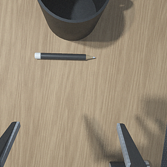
Give the depth of the mug located at (73, 13) relative to the camera. 11.1 in
Checking: how far is point (38, 109) from my camera right now? 11.4 in
Is the pen located at (62, 56) more than 7 in from where the picture was taken? yep
i need the depth for point (135, 65) 11.8 in
